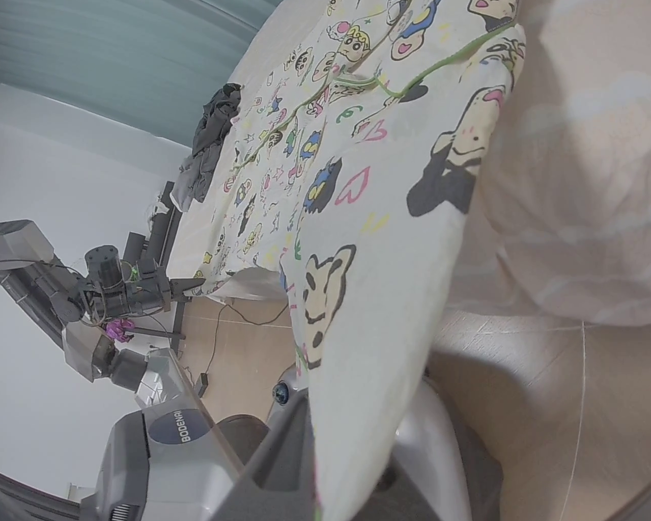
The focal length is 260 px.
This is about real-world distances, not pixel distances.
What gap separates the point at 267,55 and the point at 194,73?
149.7 cm

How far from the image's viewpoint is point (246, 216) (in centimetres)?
39.5

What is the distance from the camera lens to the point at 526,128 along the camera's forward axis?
106mm

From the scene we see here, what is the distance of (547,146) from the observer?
3.96 inches

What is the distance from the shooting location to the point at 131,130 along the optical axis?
2162 millimetres

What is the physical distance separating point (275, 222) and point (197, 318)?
7.125ft

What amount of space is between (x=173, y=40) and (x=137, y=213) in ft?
5.513

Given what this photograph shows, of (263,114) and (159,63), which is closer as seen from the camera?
(263,114)

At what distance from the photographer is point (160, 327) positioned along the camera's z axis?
244.8 cm

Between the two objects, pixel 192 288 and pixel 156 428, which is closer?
pixel 156 428

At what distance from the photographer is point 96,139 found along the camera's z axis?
6.384 ft

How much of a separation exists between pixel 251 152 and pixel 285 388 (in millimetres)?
458

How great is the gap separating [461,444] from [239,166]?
567 mm

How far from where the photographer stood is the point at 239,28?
1.336 metres

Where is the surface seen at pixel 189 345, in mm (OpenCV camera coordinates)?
(-1241, 783, 2192)

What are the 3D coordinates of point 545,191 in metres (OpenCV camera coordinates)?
(0.115, -0.035, 0.111)

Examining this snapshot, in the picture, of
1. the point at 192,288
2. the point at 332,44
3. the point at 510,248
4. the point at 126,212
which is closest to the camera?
the point at 510,248

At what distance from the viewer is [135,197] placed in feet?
7.467

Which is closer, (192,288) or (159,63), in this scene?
(192,288)

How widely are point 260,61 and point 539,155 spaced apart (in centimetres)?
98.3

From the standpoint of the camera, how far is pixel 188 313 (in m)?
2.432

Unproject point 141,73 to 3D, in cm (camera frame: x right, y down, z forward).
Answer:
(-149.5, -151.7, 156.4)

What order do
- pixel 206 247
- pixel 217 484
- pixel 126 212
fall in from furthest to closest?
pixel 126 212 > pixel 206 247 > pixel 217 484
